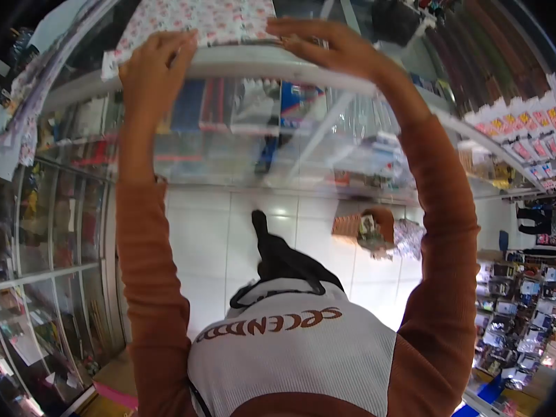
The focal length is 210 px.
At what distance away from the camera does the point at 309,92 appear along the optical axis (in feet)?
1.340

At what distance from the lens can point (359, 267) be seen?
1.289 meters

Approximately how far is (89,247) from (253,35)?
1384 mm

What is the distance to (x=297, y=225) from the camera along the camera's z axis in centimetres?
132.4

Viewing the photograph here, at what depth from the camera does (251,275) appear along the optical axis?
121.6 centimetres

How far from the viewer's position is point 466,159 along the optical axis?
47.5cm

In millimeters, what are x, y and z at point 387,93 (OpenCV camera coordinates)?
(123, -130, 192)

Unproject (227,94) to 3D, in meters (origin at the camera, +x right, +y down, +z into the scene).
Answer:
(-0.103, -0.238, 0.389)

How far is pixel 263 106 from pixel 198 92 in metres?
0.141

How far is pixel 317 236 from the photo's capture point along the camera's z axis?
1.284m

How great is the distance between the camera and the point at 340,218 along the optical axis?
1.259 meters

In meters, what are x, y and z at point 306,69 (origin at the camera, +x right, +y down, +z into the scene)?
(0.033, -0.160, 0.208)

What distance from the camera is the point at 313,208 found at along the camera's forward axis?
1376 mm

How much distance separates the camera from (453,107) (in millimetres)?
222
